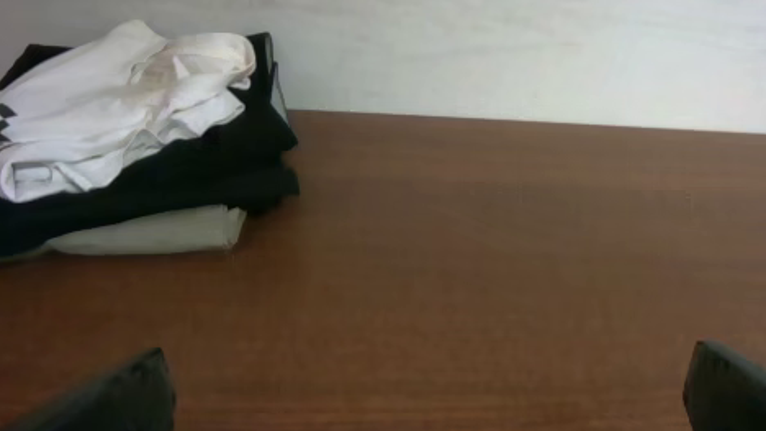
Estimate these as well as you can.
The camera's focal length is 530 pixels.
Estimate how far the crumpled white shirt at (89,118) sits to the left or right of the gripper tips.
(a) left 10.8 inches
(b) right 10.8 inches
(a) left 10.8 inches
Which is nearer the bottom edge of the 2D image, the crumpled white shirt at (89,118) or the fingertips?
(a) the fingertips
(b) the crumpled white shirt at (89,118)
(a) the fingertips
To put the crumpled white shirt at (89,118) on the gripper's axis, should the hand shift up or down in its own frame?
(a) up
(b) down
(b) down
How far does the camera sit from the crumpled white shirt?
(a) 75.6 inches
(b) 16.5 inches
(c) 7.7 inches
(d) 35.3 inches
(b) 16.5 inches
